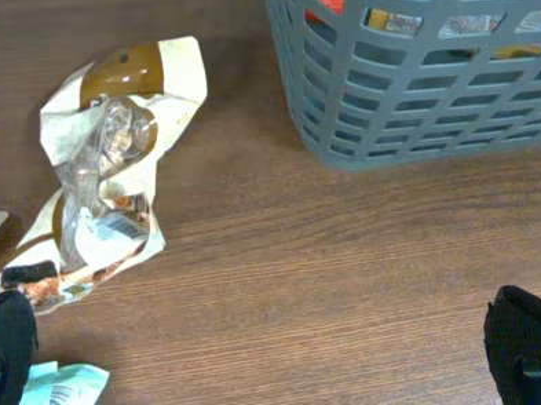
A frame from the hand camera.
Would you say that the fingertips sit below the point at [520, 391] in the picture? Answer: No.
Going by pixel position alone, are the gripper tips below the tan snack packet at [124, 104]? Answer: Yes.
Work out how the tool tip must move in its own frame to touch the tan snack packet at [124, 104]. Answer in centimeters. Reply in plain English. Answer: The fingertips will meet the tan snack packet at [124, 104] after a gripper-frame move of 10 centimetres to the left, 3 centimetres down and 23 centimetres forward.
